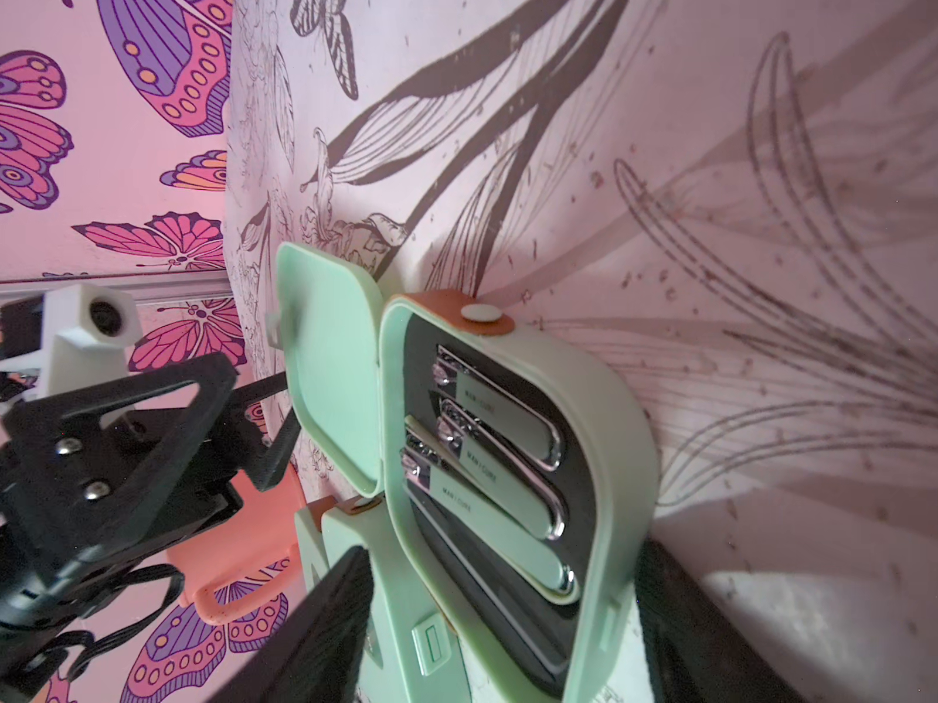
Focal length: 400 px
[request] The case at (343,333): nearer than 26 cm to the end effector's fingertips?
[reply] Yes
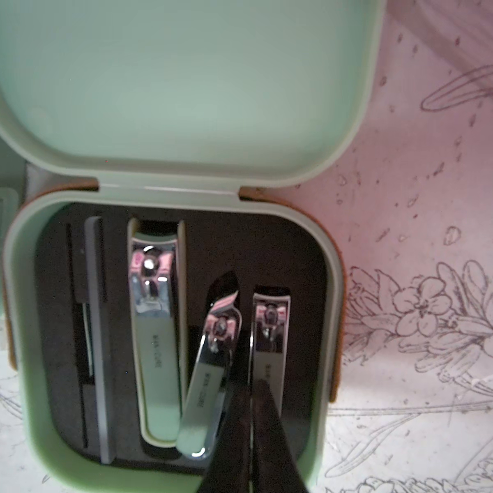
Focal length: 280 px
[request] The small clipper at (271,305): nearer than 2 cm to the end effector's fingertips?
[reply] No
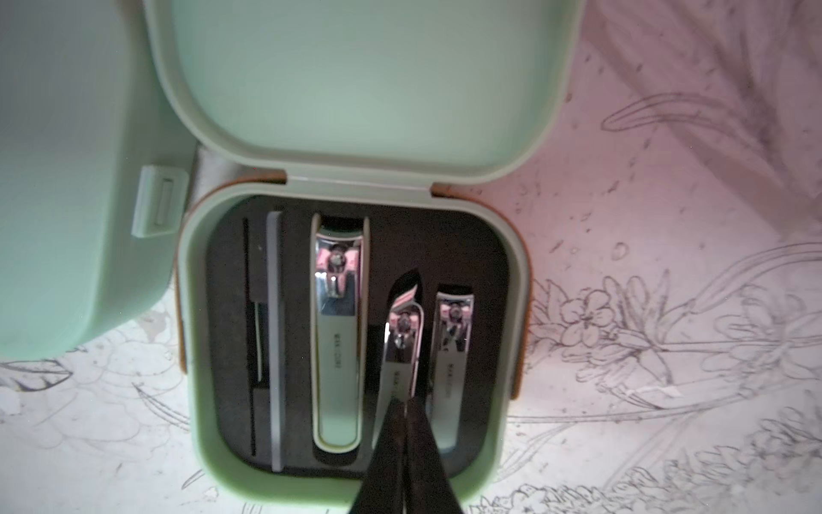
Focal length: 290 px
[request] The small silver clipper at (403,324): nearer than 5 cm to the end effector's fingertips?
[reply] Yes
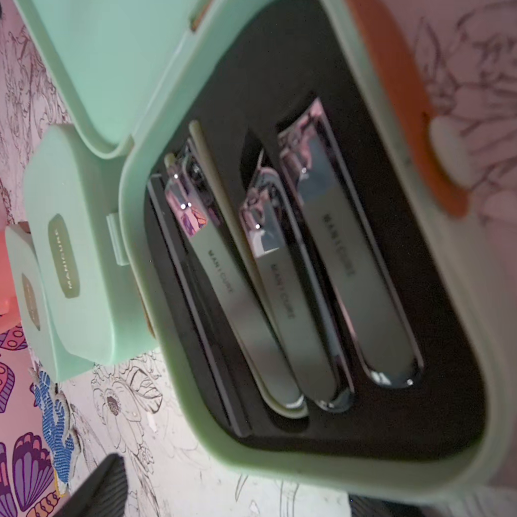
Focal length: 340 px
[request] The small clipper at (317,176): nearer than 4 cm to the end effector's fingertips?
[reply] No
